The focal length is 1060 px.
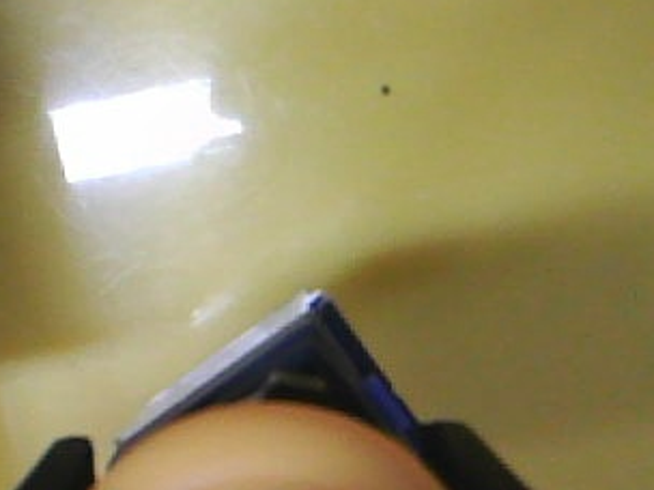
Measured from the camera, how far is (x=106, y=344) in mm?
190

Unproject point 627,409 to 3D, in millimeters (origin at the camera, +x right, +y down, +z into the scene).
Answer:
(53, 29, 192)

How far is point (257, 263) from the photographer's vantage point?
189 millimetres

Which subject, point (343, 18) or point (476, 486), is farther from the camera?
point (343, 18)

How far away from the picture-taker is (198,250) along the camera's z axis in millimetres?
188

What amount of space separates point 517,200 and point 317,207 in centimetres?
3.5

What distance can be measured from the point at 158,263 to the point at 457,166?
0.182 ft

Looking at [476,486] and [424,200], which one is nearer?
[476,486]

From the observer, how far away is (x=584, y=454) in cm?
19.3

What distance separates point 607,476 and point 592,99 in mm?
67

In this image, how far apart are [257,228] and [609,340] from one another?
6.5 cm

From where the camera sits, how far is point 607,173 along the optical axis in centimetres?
18.7

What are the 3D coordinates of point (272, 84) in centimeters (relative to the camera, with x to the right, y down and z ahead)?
(-1.0, -2.8, 18.4)

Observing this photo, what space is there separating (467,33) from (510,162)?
0.077 ft

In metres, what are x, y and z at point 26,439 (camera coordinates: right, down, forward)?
(-0.055, 0.036, 0.193)

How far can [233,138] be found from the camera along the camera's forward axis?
0.609 ft

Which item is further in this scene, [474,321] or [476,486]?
[474,321]

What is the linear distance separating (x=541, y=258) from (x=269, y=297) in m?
0.048

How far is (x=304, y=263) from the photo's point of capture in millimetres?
189

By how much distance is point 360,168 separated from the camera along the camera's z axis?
18.6cm

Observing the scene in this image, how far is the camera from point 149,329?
190 millimetres
